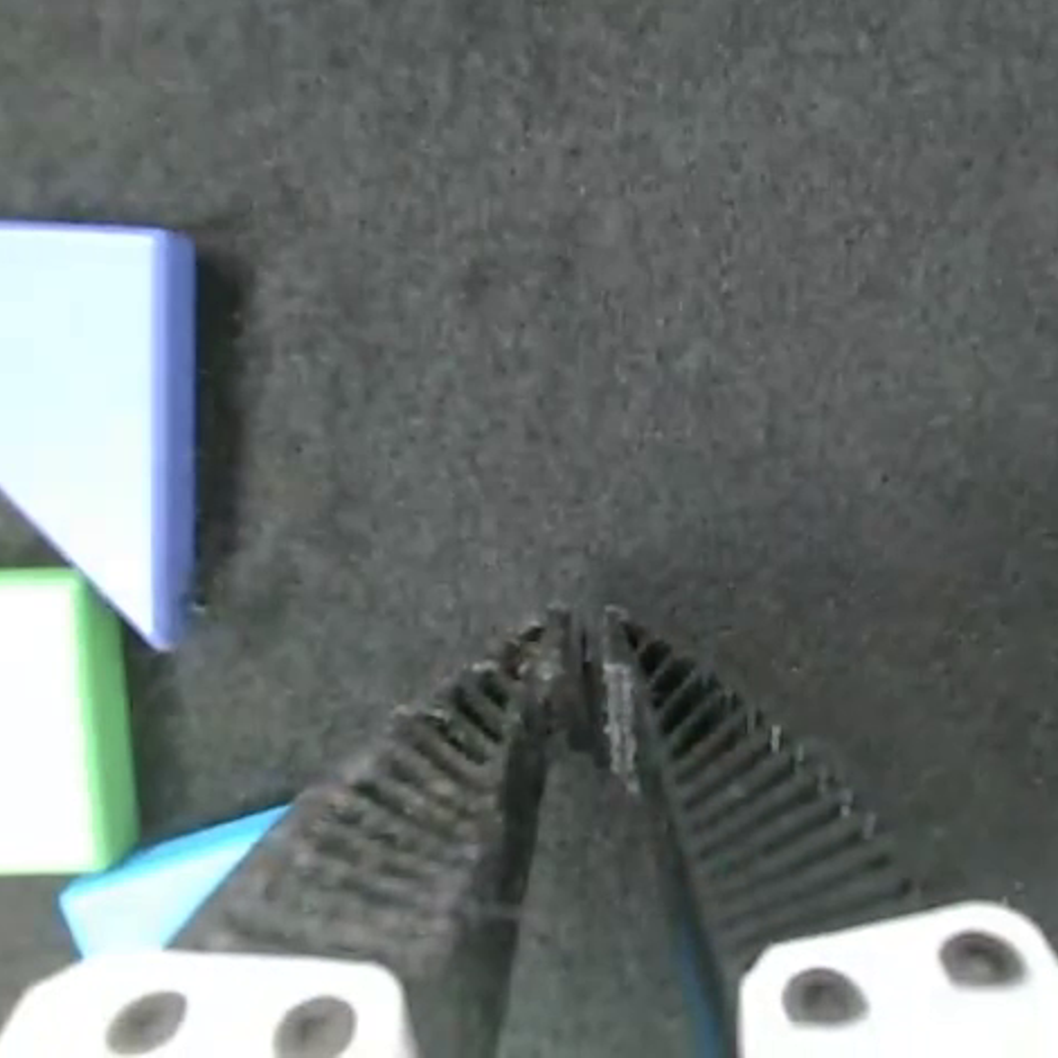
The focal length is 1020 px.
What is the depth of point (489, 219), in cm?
12.3
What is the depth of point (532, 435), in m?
0.125
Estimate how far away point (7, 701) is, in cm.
11.8
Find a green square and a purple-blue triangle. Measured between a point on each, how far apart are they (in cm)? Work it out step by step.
Green square: pixel (41, 723), depth ≈ 11.8 cm
Purple-blue triangle: pixel (88, 404), depth ≈ 11.7 cm
Gap across the image ≈ 3.7 cm
Depth gap = 11.8 - 11.7 = 0.1 cm
Straight-line distance = √(gap across the image² + depth gap²) = √(3.7² + 0.1²) = 3.7 cm
